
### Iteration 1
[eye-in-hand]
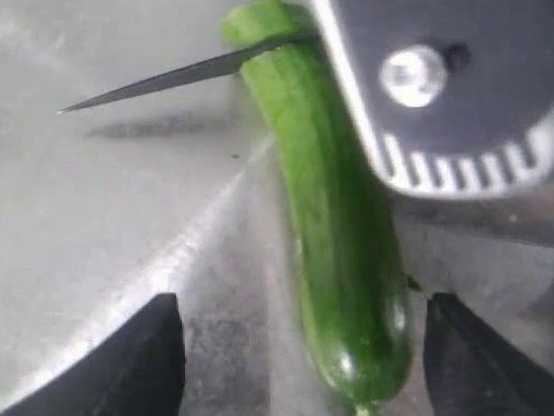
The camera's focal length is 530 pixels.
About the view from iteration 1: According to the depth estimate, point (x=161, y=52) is 0.167 m from the camera.
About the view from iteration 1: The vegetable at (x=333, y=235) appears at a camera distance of 0.122 m.

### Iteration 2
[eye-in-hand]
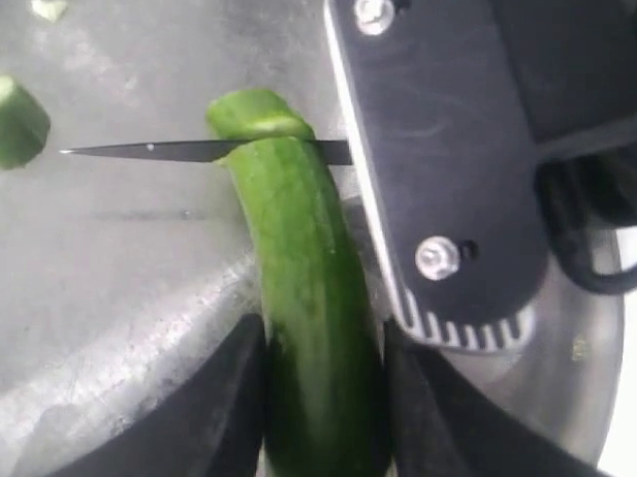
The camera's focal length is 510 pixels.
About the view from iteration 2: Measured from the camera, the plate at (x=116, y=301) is 0.149 m away.
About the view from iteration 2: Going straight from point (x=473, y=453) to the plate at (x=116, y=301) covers 0.115 m.
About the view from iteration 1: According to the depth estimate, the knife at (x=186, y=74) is 0.163 m from the camera.
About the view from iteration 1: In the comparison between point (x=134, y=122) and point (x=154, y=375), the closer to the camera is point (x=154, y=375).
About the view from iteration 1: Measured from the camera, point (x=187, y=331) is 0.145 m away.
